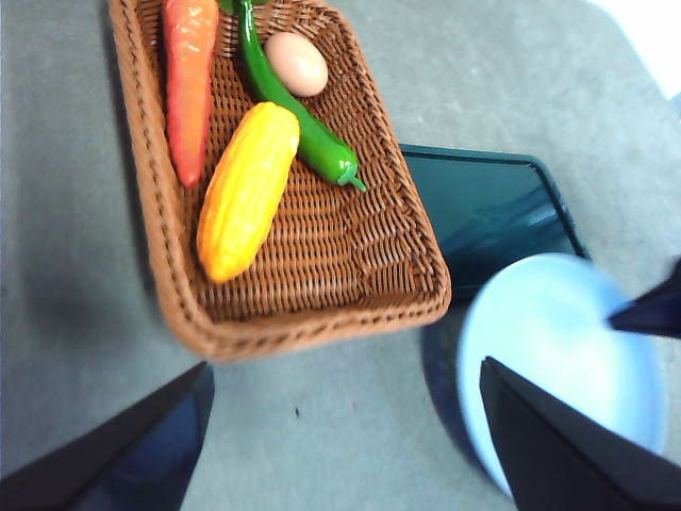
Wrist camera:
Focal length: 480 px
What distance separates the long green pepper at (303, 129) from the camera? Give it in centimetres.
37.8cm
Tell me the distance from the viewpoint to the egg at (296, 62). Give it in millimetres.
397mm
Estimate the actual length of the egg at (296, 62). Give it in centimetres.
5.8cm
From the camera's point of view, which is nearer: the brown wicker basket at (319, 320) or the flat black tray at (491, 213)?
the brown wicker basket
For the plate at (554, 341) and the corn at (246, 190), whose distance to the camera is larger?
the plate
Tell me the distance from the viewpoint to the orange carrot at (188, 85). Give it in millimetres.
330mm
